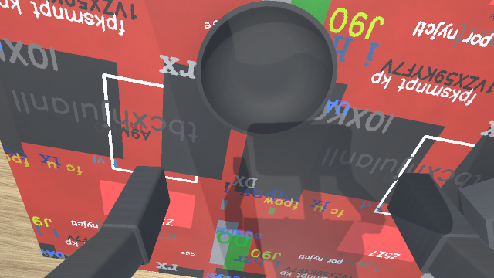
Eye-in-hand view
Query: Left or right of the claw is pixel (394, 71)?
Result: Right.
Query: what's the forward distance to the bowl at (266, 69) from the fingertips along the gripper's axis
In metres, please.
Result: 0.13m.
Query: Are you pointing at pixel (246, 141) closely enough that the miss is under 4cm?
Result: No.
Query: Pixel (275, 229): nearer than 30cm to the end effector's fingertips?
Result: Yes.
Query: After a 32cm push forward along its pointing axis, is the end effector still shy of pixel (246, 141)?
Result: No.
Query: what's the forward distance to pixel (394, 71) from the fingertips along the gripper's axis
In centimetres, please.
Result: 13cm.
